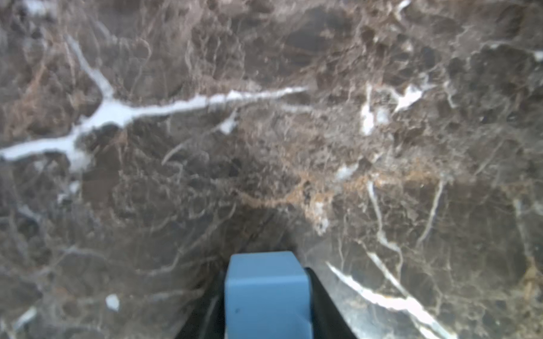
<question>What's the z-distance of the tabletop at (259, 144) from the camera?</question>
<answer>0.106 m</answer>
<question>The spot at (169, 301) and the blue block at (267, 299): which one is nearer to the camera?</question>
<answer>the blue block at (267, 299)</answer>
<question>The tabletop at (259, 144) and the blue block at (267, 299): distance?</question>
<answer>0.065 m</answer>
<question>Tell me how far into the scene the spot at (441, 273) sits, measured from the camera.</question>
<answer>0.113 m</answer>
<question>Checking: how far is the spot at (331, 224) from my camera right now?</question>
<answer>0.108 m</answer>
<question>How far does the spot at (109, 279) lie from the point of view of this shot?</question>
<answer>0.092 m</answer>
